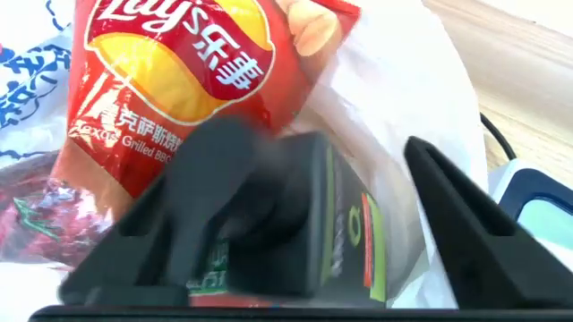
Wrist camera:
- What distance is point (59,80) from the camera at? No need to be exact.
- Seen from the camera, point (59,80) lies at a depth of 19 cm.
